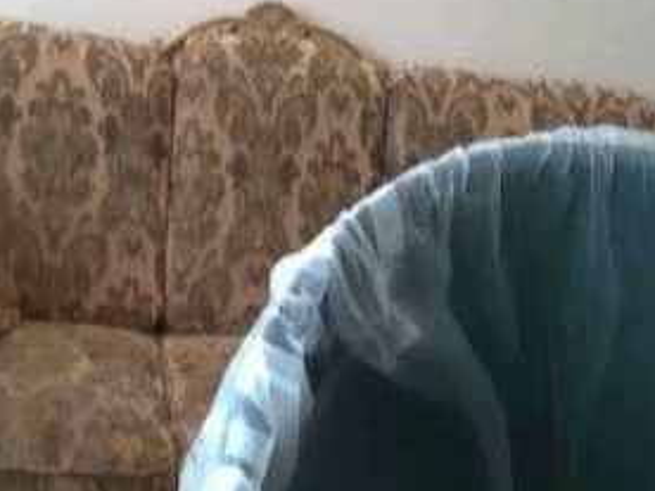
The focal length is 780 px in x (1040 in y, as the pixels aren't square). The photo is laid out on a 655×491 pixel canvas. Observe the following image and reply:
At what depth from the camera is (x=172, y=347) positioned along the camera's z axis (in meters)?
1.725

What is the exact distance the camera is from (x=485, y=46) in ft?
7.758

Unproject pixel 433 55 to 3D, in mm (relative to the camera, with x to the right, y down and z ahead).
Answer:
(289, -405, 2326)

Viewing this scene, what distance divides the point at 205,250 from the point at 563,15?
122.5cm

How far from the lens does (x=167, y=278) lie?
182.3 centimetres

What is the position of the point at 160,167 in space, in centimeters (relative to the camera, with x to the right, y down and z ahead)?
(-40.4, -14.4, 183.8)

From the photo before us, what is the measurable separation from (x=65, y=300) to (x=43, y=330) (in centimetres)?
11.1

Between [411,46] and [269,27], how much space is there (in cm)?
45.0

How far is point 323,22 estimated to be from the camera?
2.227 metres

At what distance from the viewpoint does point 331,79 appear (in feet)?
6.452

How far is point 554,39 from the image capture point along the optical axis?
2.420 m

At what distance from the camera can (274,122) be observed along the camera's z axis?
6.269 ft

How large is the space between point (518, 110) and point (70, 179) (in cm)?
112.8

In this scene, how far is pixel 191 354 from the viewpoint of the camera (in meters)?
1.685

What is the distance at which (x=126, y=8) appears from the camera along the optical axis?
207.1cm

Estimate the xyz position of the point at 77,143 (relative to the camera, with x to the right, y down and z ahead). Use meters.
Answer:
(-0.587, -0.183, 1.758)
